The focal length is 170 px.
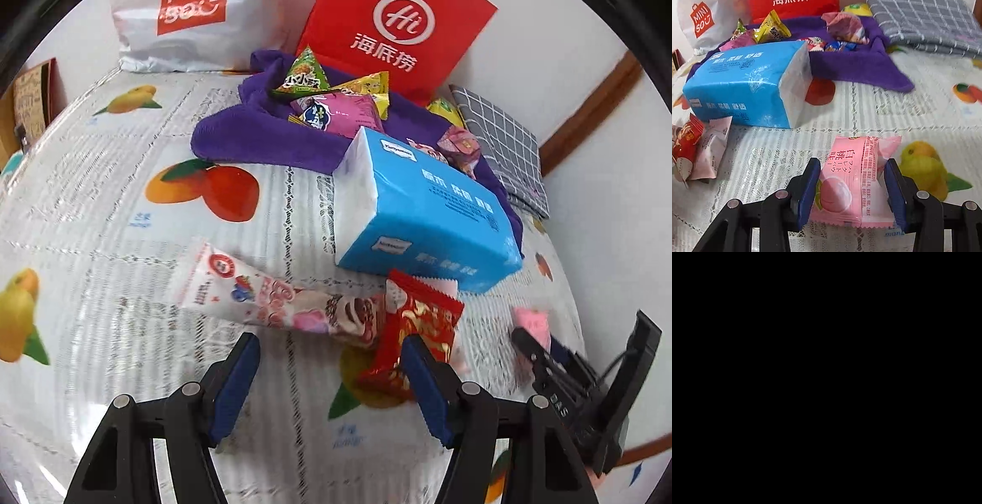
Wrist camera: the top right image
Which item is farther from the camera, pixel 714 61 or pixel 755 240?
pixel 714 61

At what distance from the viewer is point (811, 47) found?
9.70 inches

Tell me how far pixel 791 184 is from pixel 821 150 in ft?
0.206

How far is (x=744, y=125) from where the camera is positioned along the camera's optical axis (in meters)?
0.176

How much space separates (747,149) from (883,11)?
0.355m

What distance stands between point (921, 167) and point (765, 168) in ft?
0.442

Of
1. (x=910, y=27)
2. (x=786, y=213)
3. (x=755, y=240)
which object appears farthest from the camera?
(x=910, y=27)

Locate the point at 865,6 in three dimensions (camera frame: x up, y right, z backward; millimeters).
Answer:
(288, 83, -326)

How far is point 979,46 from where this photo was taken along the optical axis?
9.54 inches

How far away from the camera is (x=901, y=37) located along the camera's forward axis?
24.4 centimetres

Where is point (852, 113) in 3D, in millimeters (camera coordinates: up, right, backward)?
(12, 26, -173)

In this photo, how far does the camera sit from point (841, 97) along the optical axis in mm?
190

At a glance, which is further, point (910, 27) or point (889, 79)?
point (910, 27)

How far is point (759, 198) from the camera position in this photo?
121 mm

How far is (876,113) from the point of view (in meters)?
0.170

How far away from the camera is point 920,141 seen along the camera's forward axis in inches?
5.55

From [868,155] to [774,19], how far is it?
1.077 ft

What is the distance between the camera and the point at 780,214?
66 millimetres

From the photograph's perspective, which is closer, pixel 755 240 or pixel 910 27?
pixel 755 240

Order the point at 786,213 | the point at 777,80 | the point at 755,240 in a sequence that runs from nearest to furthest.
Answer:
the point at 786,213 → the point at 755,240 → the point at 777,80

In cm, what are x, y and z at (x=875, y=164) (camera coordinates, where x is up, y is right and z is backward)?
(-2.3, 2.9, -9.7)

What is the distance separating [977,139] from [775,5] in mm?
472

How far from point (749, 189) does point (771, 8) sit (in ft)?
1.331
